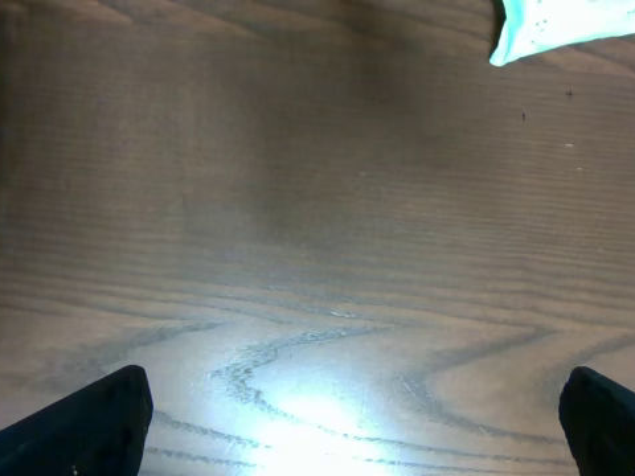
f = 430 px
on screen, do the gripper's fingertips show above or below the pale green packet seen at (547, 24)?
In the 2D image, the gripper's fingertips are below the pale green packet seen at (547, 24).
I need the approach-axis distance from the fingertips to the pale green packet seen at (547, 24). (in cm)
25.4 cm or so.
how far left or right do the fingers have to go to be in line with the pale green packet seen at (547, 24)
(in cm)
Should be 13.1 cm to the right.
